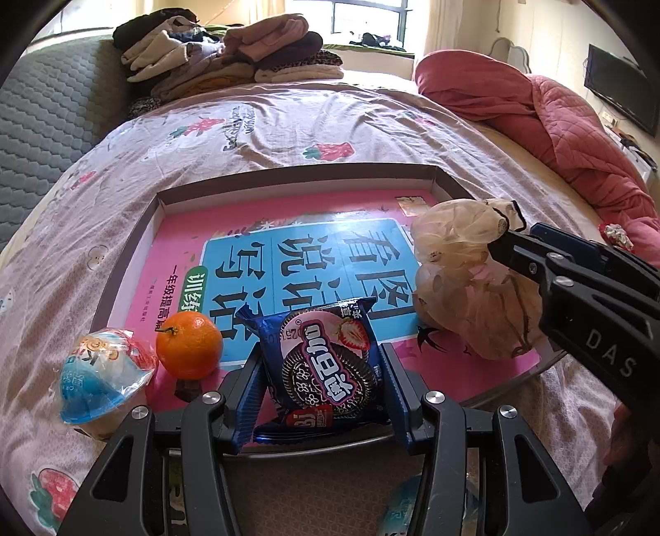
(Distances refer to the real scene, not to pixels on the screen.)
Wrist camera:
Question: Please compute the straight-line distance between the point at (460, 311) and the point at (288, 194).
Answer: 19 cm

Question: Depth to the point at (288, 194), please.
Answer: 23 cm

Question: What's farther from the viewpoint: the point at (497, 238) or the point at (288, 95)?
Answer: the point at (288, 95)

